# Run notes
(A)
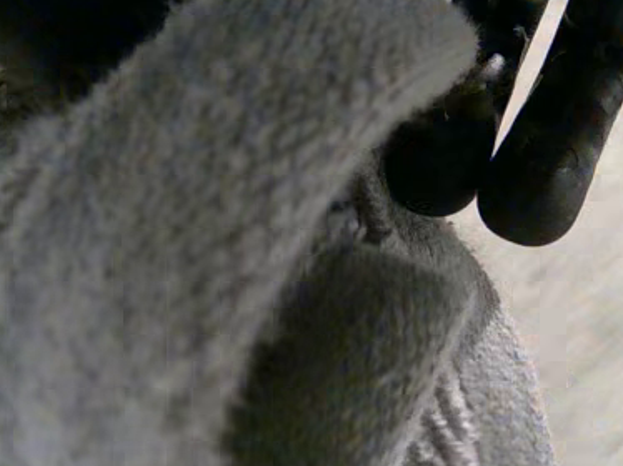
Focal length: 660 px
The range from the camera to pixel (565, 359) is 544 millimeters.
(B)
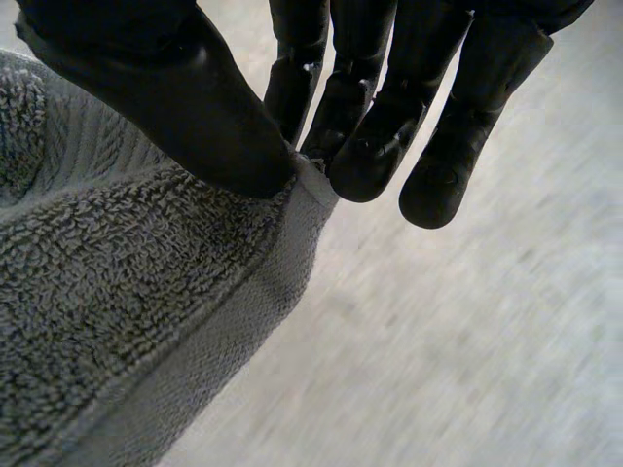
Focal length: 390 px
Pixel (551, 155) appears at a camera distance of 733 millimeters.
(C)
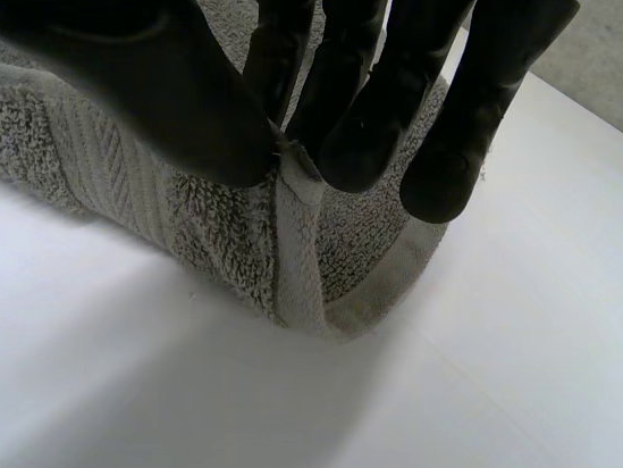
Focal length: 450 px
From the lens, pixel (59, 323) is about 137 millimeters away.
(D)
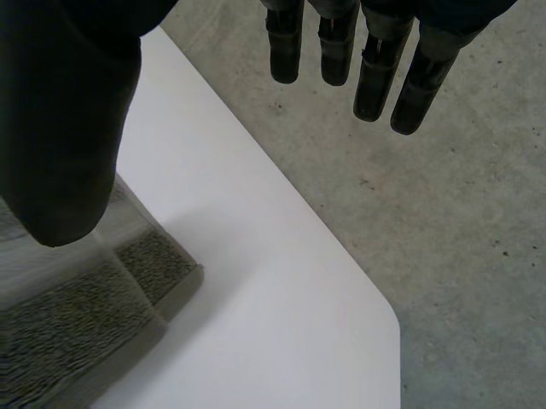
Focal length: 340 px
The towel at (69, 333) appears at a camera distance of 199 millimeters.
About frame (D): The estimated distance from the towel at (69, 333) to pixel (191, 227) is 163 millimeters.
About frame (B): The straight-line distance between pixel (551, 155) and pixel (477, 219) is 241 millimeters.
